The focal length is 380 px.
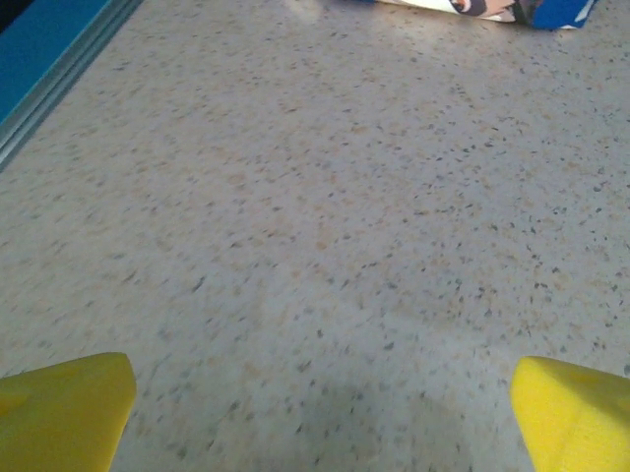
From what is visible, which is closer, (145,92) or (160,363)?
(160,363)

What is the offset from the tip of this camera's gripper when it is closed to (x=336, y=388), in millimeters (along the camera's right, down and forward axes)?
(7, 25, 55)

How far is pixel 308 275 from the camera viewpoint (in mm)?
169

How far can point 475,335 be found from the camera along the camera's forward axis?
154 millimetres

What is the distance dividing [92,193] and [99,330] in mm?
73

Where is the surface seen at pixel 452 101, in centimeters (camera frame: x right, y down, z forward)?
(7.4, -7.2, 20.6)

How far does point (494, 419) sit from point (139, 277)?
0.516 ft

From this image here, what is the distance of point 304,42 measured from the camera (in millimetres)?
232

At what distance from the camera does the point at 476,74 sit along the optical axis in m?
0.214

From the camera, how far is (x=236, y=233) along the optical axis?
0.588 feet

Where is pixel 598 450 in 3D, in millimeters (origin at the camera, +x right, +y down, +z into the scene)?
(49, 37, 66)

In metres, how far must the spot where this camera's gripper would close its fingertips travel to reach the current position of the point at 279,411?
0.064

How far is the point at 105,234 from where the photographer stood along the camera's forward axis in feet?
0.600

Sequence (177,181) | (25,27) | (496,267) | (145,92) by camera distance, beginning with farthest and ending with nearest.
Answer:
(25,27), (145,92), (177,181), (496,267)

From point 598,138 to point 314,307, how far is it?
0.167 metres

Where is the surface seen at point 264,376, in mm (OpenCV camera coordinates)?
(-20, 56, 152)

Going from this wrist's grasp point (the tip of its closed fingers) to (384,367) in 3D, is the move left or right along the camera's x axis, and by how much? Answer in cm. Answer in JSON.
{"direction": "right", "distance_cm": 2.6}

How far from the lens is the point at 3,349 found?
162 millimetres

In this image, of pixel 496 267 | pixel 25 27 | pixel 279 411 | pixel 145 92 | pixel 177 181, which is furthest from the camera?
pixel 25 27

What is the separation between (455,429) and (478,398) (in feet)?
0.048

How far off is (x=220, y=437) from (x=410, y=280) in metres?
0.098

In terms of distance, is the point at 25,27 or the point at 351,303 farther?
the point at 25,27

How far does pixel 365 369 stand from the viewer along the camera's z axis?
0.151 m

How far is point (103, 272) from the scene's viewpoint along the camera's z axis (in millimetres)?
174

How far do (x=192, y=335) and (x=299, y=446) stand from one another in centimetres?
6.1

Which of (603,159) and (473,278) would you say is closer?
(473,278)

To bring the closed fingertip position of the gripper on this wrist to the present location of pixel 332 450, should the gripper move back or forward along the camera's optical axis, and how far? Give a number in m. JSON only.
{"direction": "forward", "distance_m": 0.046}
